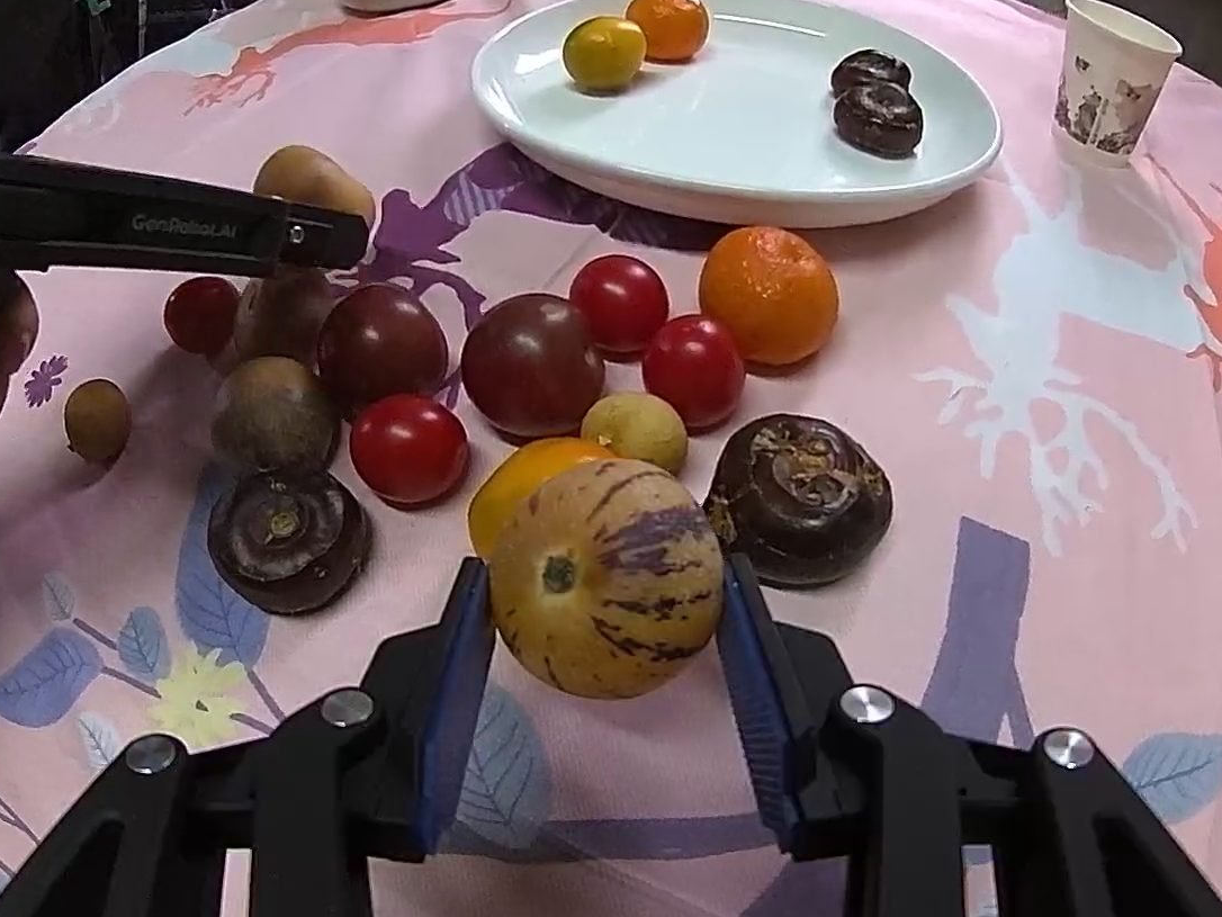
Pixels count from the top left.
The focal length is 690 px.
Query: Is `depth(the dark purple-brown fruit at [797, 501]) - depth(the striped pepino melon)` negative or positive?
Result: Positive
Query: As the camera sees it, on which side, left or right, is the dark purple-brown fruit at [797, 501] free to be touched without a sideways swipe also catching the paper cup?
Result: Left
Query: Does the dark purple-brown fruit at [797, 501] lie within pixel columns 0 to width / 2?
Result: No
Query: Suppose both were swapped for identical balls at the same spots. Which ball would appear larger, the striped pepino melon or the dark purple-brown fruit at [797, 501]?
Result: The striped pepino melon
Query: To make the paper cup's bounding box enclose the striped pepino melon as well, do you extend it on the right or left side?
Result: Left
